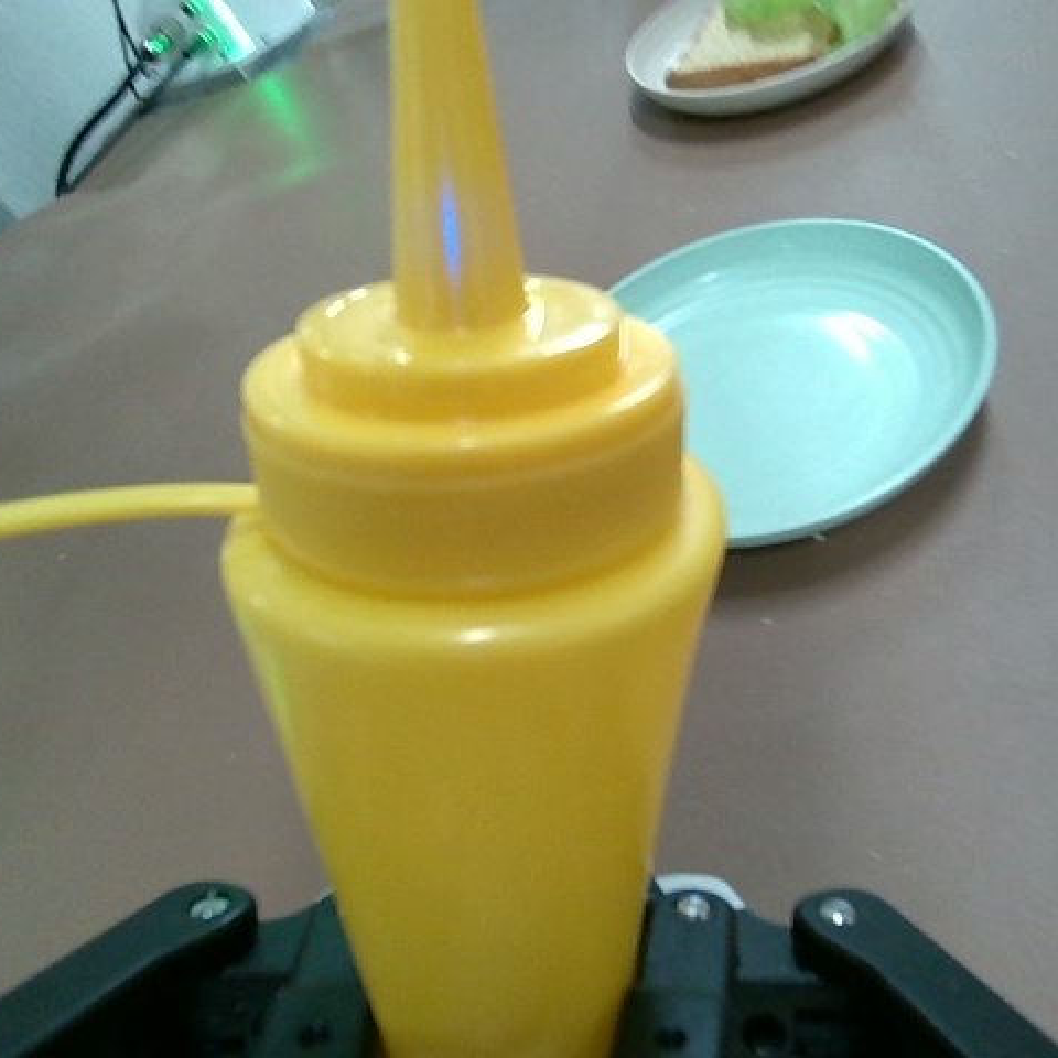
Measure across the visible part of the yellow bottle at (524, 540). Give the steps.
Actual size ~ 3.8 cm
Endpoints: (257, 507), (717, 564)
Size in the image = sqrt((717 - 257)**2 + (564 - 507)**2) = 464 px
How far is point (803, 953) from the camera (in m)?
0.104
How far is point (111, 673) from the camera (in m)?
0.415
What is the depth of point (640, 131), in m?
0.589
